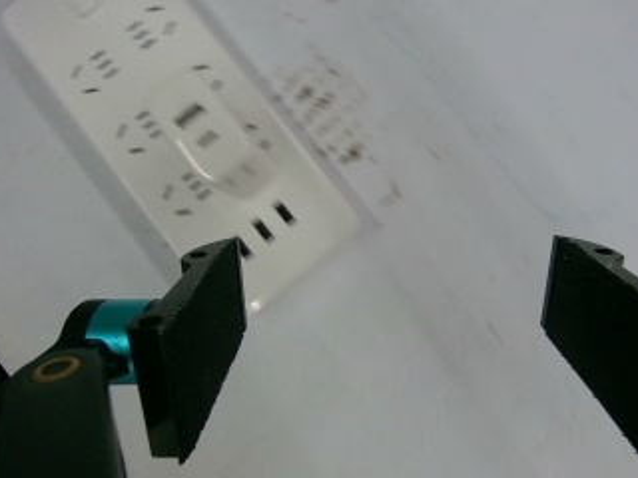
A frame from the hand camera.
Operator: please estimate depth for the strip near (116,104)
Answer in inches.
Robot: I'd estimate 9.3 in.
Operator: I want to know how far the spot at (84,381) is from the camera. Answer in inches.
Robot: Estimated at 2.4 in.
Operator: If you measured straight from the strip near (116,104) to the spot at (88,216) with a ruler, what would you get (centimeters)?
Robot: Approximately 7.1 cm.
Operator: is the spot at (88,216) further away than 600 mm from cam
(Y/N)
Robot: N.
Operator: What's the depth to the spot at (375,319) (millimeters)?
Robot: Roughly 243 mm from the viewpoint.
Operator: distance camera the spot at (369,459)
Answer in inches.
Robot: Close to 9.4 in.
